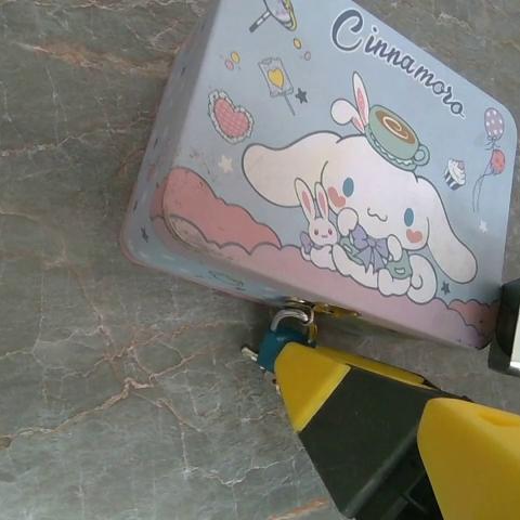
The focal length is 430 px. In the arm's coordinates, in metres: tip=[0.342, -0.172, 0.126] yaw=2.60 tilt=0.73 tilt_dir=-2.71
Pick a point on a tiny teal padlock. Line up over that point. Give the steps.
Tiny teal padlock: pixel (273, 347)
Where the gripper would land: (97, 366)
Gap right in the image ≈ 0.082 m
Gap up in the image ≈ 0.007 m
Image right, in the arm's axes = (cos(yaw), sin(yaw)) = (cos(2.60), sin(2.60)) = (-0.857, 0.516)
Image up, in the arm's axes = (-sin(yaw), cos(yaw)) = (-0.516, -0.857)
Move = gap right · image right + gap up · image up = 0.082 · (-0.857, 0.516) + 0.007 · (-0.516, -0.857) = (-0.074, 0.036) m
Target = tip + move = (0.342, -0.172) + (-0.074, 0.036) = (0.268, -0.136) m
Length of the move = √((-0.074)² + 0.036²) = 0.082 m
Lined up to begin with (within 0.02 m)? 0.082 ≥ 0.02, so no
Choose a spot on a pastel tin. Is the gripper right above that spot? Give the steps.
Pastel tin: pixel (326, 163)
Where the gripper would land: (97, 366)
Gap right in the image ≈ 0.073 m
Gap up in the image ≈ 0.082 m
Image right, in the arm's axes = (cos(yaw), sin(yaw)) = (cos(2.60), sin(2.60)) = (-0.857, 0.516)
Image up, in the arm's axes = (-sin(yaw), cos(yaw)) = (-0.516, -0.857)
Move = gap right · image right + gap up · image up = 0.073 · (-0.857, 0.516) + 0.082 · (-0.516, -0.857) = (-0.105, -0.033) m
Target = tip + move = (0.342, -0.172) + (-0.105, -0.033) = (0.237, -0.205) m
Length of the move = √((-0.105)² + (-0.033)²) = 0.110 m
Lined up (within 0.02 m)? 0.110 ≥ 0.02, so no
